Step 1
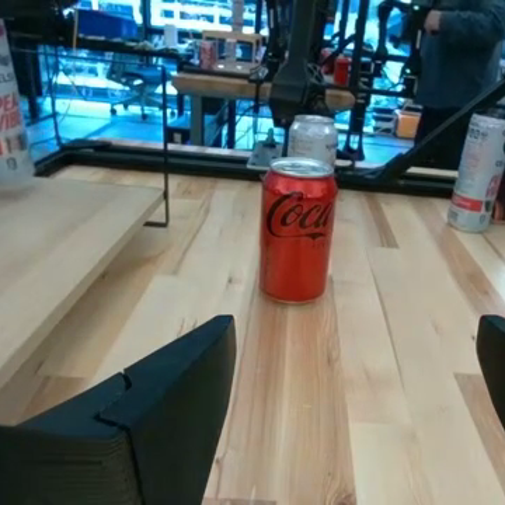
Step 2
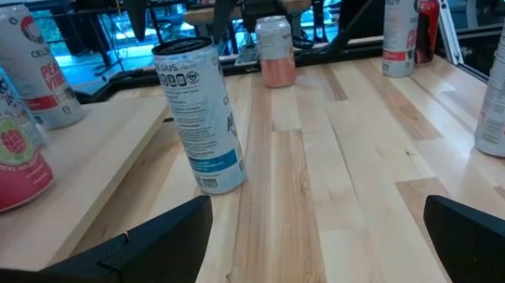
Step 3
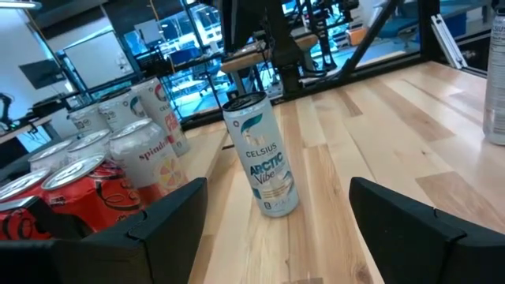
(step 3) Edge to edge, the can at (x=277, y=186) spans 5.3 centimeters.
